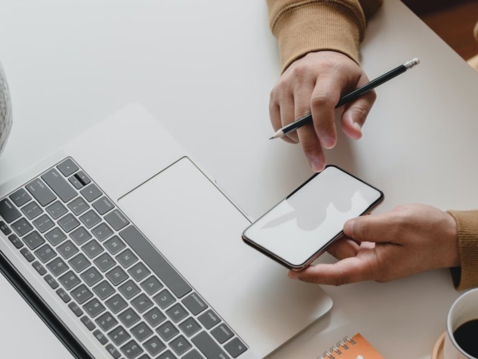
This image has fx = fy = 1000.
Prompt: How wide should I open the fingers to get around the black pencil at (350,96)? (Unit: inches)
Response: 0.3 inches

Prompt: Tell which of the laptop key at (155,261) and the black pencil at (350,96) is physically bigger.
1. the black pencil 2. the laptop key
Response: 1

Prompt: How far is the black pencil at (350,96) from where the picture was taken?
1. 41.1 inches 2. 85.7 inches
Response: 1

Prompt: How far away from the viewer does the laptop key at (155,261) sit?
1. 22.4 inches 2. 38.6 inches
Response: 2

